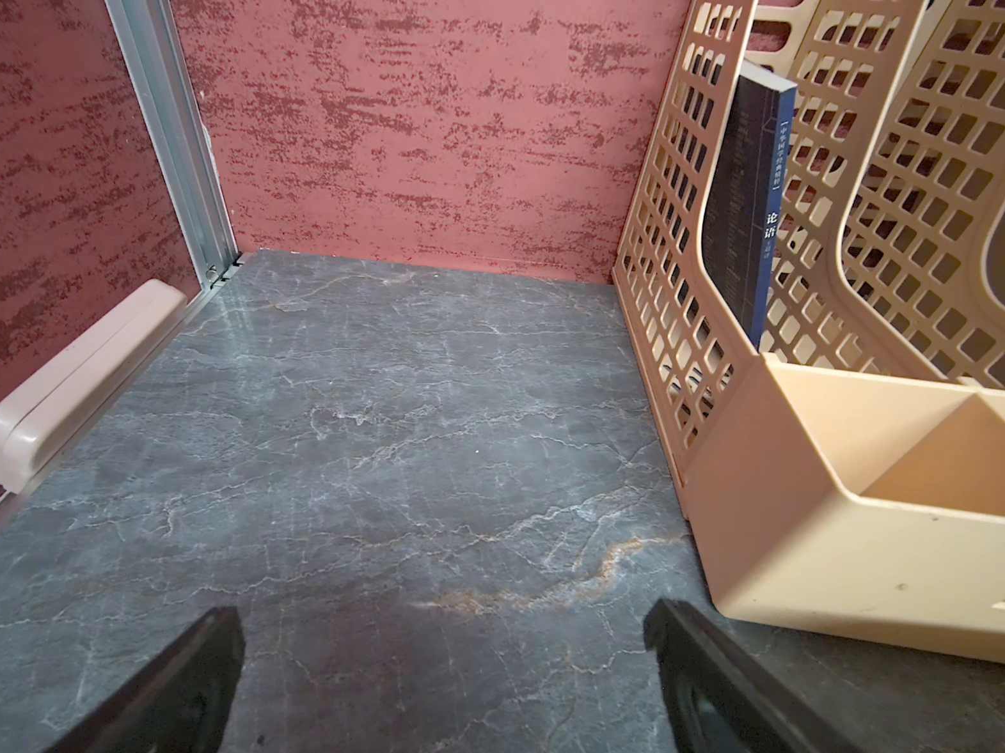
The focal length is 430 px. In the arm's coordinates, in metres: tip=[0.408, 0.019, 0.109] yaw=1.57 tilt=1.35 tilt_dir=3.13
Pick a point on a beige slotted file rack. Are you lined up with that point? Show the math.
Beige slotted file rack: at (835, 517)
Where the gripper would land, going straight down: (433, 747)
Offset right in the image ≈ 0.128 m
Offset up in the image ≈ 0.041 m
Image right, in the arm's axes = (cos(yaw), sin(yaw)) = (cos(1.57), sin(1.57)) = (0.001, 1.000)
Image up, in the arm's axes = (-sin(yaw), cos(yaw)) = (-1.000, 0.001)
Move = offset right × image right + offset up × image up = 0.128 × (0.001, 1.000) + 0.041 × (-1.000, 0.001) = (-0.041, 0.128) m
New position = tip + move = (0.408, 0.019) + (-0.041, 0.128) = (0.367, 0.147) m
Length of the move = √((-0.041)² + 0.128²) = 0.134 m
Lined up (within 0.02 m)? 0.134 ≥ 0.02, so no
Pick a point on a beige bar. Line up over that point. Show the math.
Beige bar: at (77, 384)
Where the gripper would land, going straight down: (433, 747)
Offset right in the image ≈ -0.232 m
Offset up in the image ≈ 0.167 m
Image right, in the arm's axes = (cos(yaw), sin(yaw)) = (cos(1.57), sin(1.57)) = (0.001, 1.000)
Image up, in the arm's axes = (-sin(yaw), cos(yaw)) = (-1.000, 0.001)
Move = offset right × image right + offset up × image up = -0.232 × (0.001, 1.000) + 0.167 × (-1.000, 0.001) = (-0.167, -0.232) m
New position = tip + move = (0.408, 0.019) + (-0.167, -0.232) = (0.241, -0.213) m
Length of the move = √((-0.167)² + (-0.232)²) = 0.286 m
Lined up before the move (within 0.02 m)? 0.286 ≥ 0.02, so no
